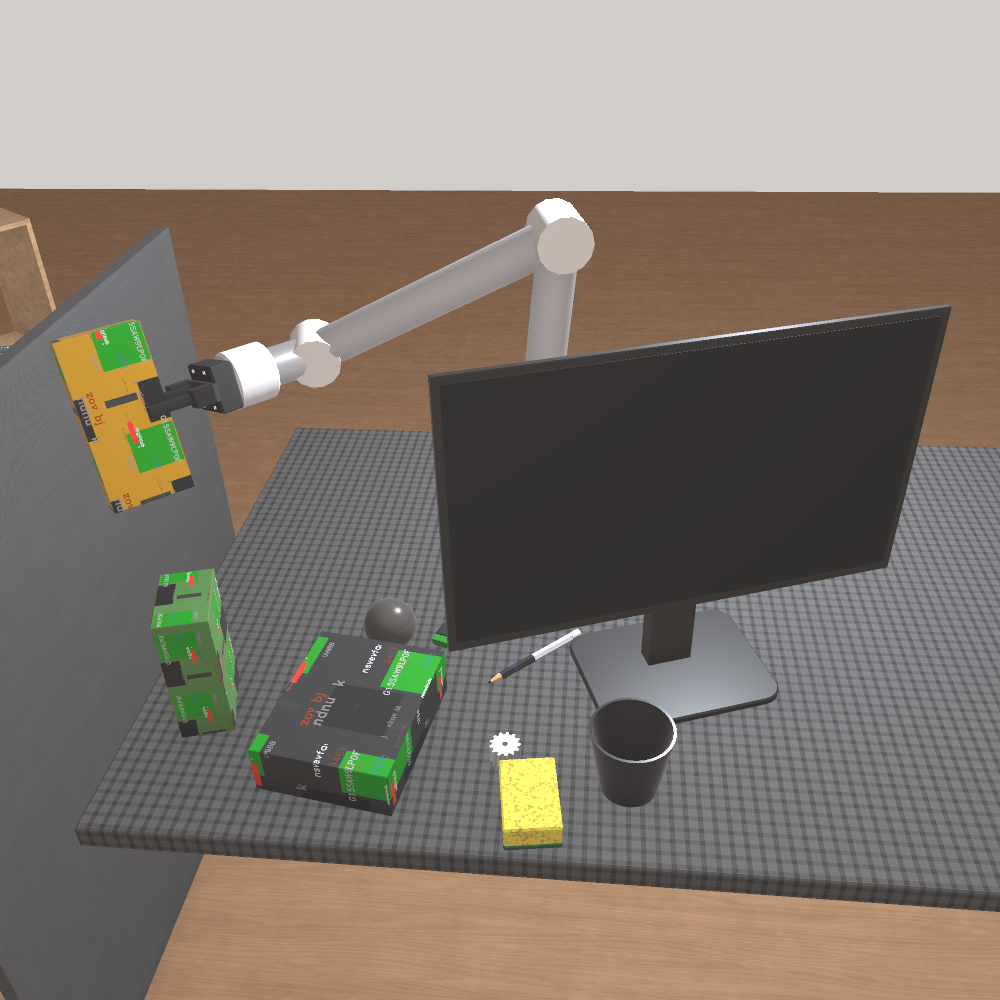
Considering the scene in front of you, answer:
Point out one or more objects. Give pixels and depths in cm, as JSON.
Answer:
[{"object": "box", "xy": [119, 414], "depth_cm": 109.0}]

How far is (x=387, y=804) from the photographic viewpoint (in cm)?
101.5

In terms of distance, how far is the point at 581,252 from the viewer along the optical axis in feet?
3.51

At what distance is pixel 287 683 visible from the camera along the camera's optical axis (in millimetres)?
1195

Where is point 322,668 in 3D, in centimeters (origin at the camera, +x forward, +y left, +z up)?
(112.7, 20.6, -19.5)

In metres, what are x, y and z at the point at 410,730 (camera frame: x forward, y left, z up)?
(1.052, 0.097, -0.250)

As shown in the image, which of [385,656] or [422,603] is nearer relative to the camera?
[385,656]

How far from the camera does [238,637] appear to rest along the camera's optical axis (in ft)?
4.16

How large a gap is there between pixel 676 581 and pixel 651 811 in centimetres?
25.5

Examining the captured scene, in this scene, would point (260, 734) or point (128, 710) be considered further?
point (128, 710)

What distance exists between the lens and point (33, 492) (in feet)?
3.97

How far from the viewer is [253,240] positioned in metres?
4.68

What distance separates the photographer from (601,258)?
435.2cm

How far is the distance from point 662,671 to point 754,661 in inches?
4.55

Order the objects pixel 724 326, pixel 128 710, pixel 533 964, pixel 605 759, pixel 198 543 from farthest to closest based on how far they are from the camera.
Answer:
1. pixel 724 326
2. pixel 198 543
3. pixel 533 964
4. pixel 128 710
5. pixel 605 759

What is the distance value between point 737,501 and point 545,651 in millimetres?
315

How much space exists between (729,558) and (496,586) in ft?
0.91

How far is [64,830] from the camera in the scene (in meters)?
1.31
